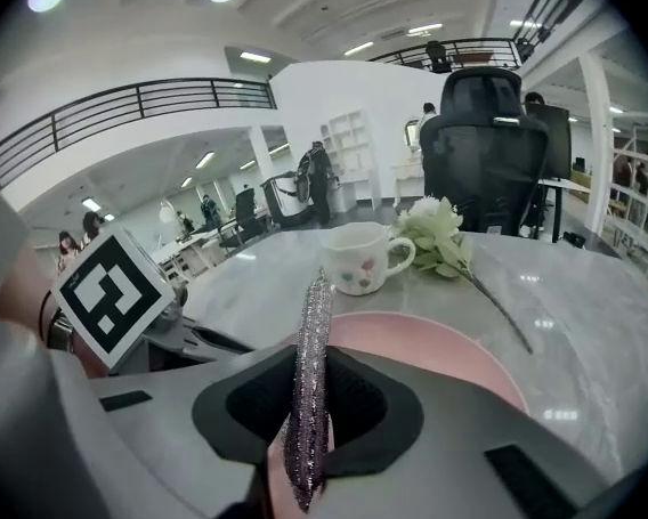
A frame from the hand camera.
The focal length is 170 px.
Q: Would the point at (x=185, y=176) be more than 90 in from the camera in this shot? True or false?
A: true
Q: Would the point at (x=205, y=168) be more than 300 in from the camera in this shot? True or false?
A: false
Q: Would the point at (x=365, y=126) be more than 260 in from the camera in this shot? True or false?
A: false
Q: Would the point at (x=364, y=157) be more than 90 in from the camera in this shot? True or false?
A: true
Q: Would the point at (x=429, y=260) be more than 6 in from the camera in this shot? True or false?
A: true
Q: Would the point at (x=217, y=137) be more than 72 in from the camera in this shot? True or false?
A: true
